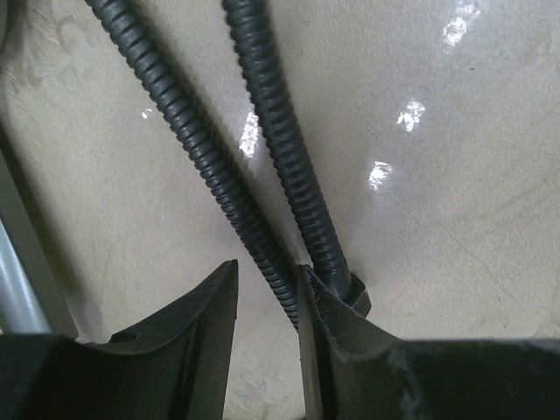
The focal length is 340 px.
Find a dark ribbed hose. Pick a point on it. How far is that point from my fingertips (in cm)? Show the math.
Where the fingertips would meet: pixel (266, 269), depth ≈ 14.8 cm
Dark ribbed hose: pixel (178, 104), depth ≈ 11.9 cm
Forward = object depth - fingertip depth = 11.9 - 14.8 = -2.9 cm
Right of the fingertips ≈ -2.9 cm
Down from the fingertips ≈ -6.2 cm
Total distance = √(forward² + right² + down²) = √((-2.9)² + (-2.9)² + (-6.2)²) = 7.4 cm
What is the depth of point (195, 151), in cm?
12.6
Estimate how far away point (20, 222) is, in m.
0.15
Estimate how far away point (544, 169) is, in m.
0.12
